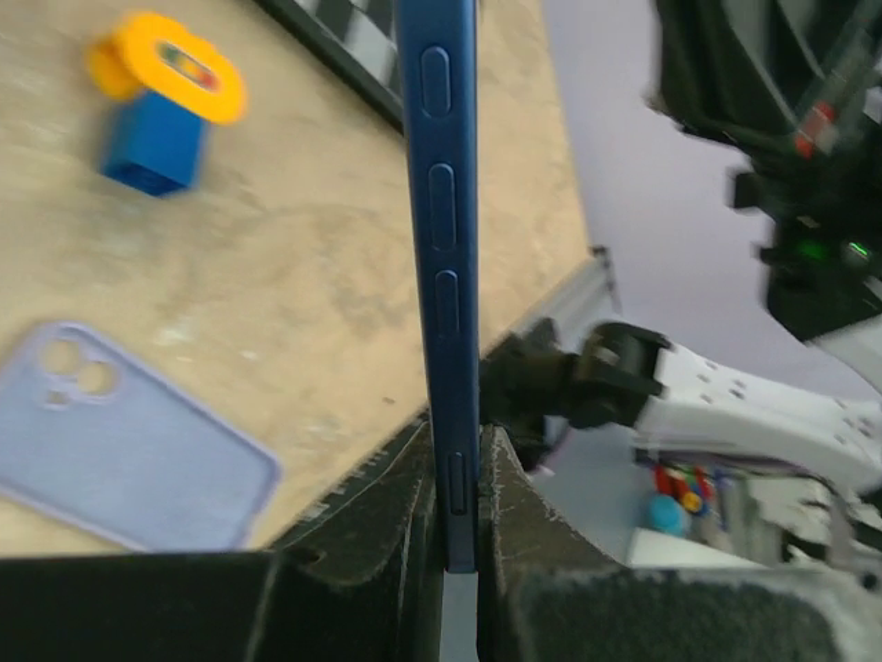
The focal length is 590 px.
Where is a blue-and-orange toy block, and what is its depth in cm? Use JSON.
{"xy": [159, 69], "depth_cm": 28.2}
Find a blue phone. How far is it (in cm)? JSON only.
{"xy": [448, 327], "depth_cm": 8.9}
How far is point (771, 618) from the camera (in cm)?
3.2
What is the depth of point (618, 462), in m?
0.82
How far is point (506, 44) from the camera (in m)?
0.63
